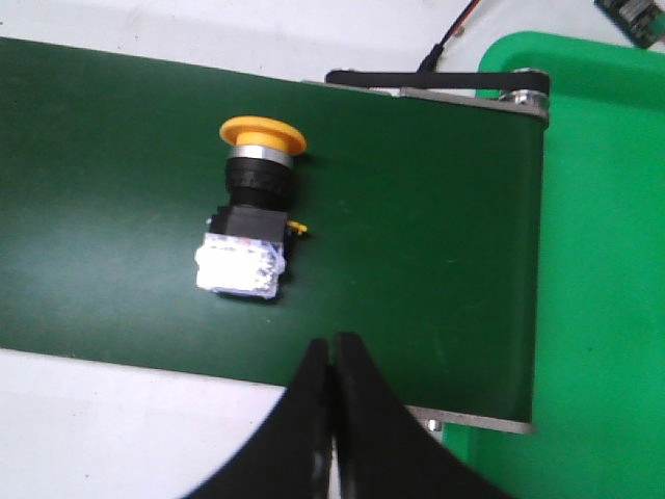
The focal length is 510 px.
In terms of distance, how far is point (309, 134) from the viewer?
255 mm

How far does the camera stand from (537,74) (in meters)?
0.269

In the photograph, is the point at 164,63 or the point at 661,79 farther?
the point at 661,79

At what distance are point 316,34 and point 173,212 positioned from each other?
0.575 feet

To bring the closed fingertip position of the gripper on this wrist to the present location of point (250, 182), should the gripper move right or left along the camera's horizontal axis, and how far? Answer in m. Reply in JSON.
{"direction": "left", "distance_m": 0.037}

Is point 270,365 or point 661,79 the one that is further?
point 661,79

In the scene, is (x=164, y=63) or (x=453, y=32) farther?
(x=453, y=32)

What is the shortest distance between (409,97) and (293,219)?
8.8cm

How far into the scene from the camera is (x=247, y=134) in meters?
0.223

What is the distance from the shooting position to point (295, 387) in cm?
8.9

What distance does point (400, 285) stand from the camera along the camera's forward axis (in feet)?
0.790

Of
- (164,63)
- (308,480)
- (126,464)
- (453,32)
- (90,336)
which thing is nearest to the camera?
(308,480)

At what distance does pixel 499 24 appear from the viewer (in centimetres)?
35.7

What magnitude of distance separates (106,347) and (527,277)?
0.640 feet

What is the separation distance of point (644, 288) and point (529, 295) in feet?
0.401

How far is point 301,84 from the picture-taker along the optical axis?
0.853 feet

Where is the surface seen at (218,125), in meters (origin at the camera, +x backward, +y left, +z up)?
(-0.252, 0.054, 0.055)

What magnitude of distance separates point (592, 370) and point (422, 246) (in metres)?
0.143

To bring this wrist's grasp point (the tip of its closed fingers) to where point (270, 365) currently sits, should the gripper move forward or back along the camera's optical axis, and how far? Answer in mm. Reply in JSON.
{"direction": "forward", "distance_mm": 112}

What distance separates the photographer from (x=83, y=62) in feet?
0.831

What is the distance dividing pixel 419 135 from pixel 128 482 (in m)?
0.238

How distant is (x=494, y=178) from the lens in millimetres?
256

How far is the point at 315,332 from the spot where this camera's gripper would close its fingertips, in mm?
118

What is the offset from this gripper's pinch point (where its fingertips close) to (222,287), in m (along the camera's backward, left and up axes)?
(-0.100, 0.048, 0.011)

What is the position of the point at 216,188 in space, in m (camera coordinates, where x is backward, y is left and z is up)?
(-0.245, 0.054, 0.023)

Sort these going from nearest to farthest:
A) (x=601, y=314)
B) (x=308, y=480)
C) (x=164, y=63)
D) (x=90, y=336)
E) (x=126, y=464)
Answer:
(x=308, y=480)
(x=90, y=336)
(x=164, y=63)
(x=126, y=464)
(x=601, y=314)

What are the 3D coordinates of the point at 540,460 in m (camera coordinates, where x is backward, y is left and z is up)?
(-0.289, -0.118, -0.124)
